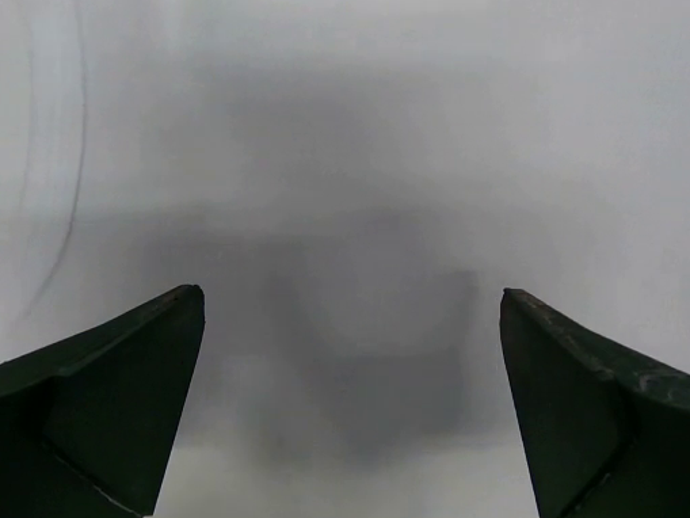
Input: What's the camera's distance to point (170,73)? Give it in millimeters.
Output: 143
Input: How much distance separates the camera from point (48,277)? Give it in millimeters.
Output: 161
Input: please estimate depth for point (201,373)
Give it in millimeters.
Output: 173
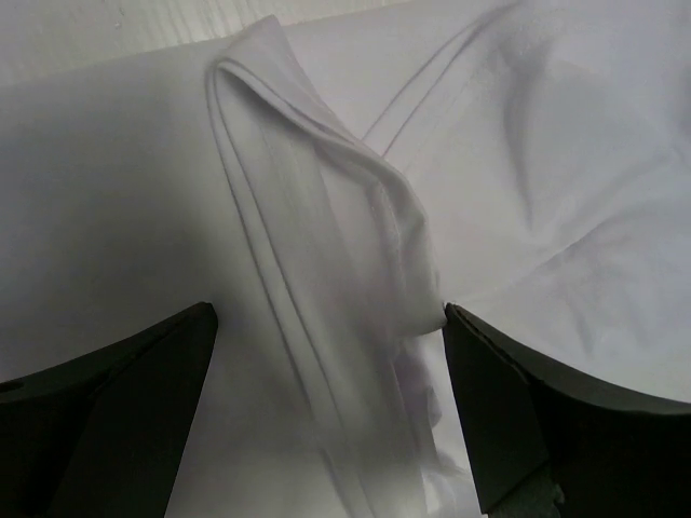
Input: What's the camera's distance to point (341,155)? Give it in millimeters.
Output: 145
Input: How much distance separates the camera from point (653,273)? Give it in millimeters.
Output: 230
Input: please estimate depth for point (330,391)
Give it in millimeters.
Output: 152
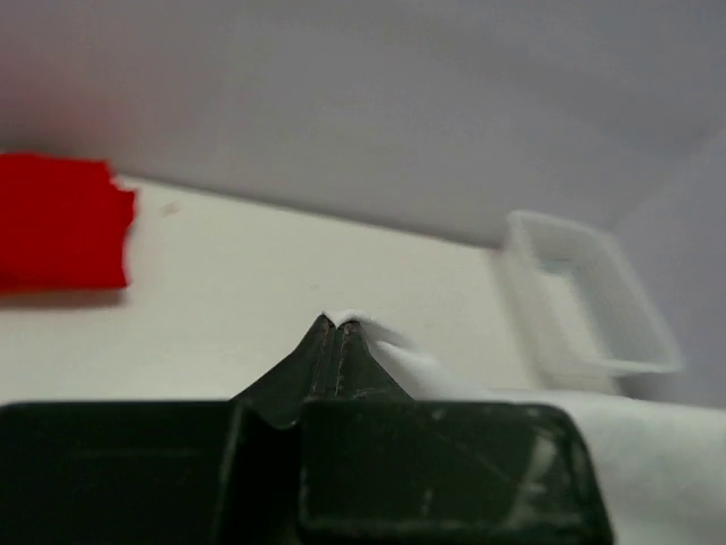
Input: What's the camera's distance to point (396,43)? Give it in millimeters.
Output: 614
Input: How much distance separates the camera from point (508,319)? Give it in millimeters.
Output: 841
Input: please estimate depth for point (674,67)
Give it in millimeters.
Output: 698
